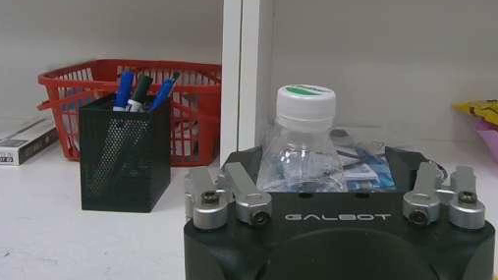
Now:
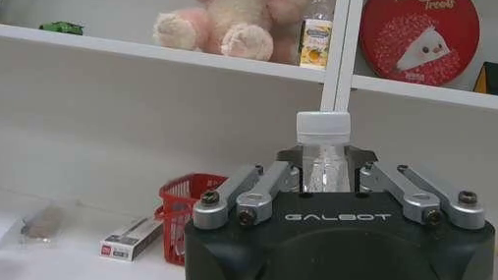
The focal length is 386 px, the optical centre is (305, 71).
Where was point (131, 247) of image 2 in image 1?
[15, 149]
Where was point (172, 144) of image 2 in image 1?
[64, 29]
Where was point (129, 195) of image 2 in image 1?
[22, 96]
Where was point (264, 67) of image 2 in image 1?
out of view
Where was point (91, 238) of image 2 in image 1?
out of view
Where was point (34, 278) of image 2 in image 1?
out of view
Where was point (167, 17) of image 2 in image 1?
out of view
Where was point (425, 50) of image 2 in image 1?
out of view
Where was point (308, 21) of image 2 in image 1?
out of view
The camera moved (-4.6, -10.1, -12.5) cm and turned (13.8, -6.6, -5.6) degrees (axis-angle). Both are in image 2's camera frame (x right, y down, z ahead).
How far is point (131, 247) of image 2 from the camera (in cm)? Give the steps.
Same point in image 1: (15, 149)
Lens distortion: small
Without the rotation = (15, 149) rotated by (-13.8, 6.6, 5.6) degrees = (52, 215)
Parallax in x = 52 - 131 = -79 px
Pixels from centre = 52 - 305 = -253 px
Depth = (focal length · move right - pixels from centre · move ahead) / parallax = (386 · (-4.6) - (-253) · (-12.5)) / (-79) = (-1775.6 - 3162.5) / (-79) = -4938.1 / (-79) = 62.5 cm
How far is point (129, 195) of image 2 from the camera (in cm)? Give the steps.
Same point in image 1: (22, 96)
Lens distortion: small
Without the rotation = (22, 96) rotated by (-13.8, 6.6, 5.6) degrees = (71, 162)
Parallax in x = 71 - 129 = -58 px
Pixels from centre = 71 - 305 = -234 px
Depth = (focal length · move right - pixels from centre · move ahead) / parallax = (386 · (-4.6) - (-234) · (-12.5)) / (-58) = (-1775.6 - 2925) / (-58) = -4700.6 / (-58) = 81.0 cm
